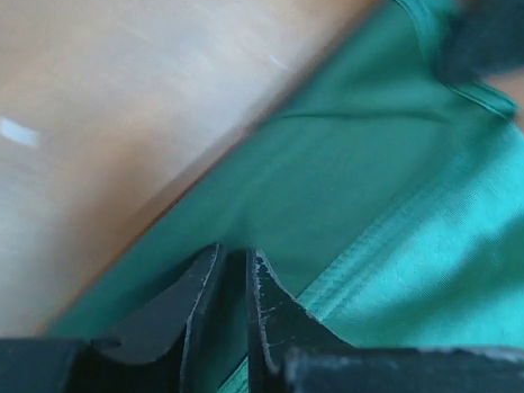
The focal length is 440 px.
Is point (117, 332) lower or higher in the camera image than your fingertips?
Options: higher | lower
lower
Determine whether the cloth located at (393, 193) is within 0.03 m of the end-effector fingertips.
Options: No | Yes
No
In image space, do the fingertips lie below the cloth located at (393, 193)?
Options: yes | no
yes
